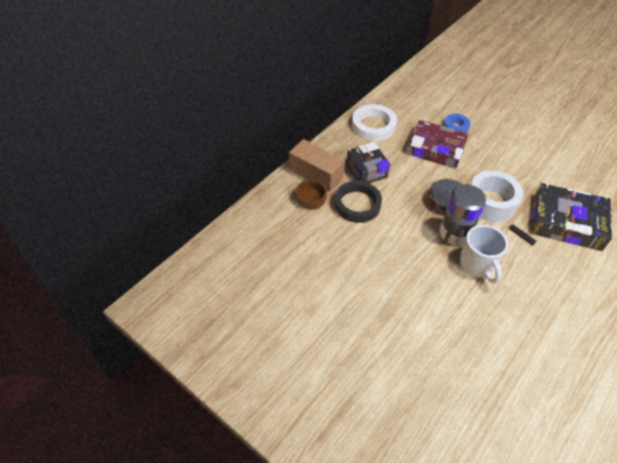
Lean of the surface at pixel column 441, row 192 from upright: 90 degrees
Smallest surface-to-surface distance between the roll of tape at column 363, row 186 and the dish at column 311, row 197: 1.8 cm
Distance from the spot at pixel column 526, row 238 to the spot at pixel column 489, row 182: 14.9 cm
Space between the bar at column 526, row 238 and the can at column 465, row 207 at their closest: 8.4 cm
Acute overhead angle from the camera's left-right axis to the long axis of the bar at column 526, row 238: 49 degrees
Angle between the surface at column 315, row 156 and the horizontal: 0 degrees
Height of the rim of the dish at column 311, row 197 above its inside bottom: 2.3 cm
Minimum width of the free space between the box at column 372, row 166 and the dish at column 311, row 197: 8.3 cm
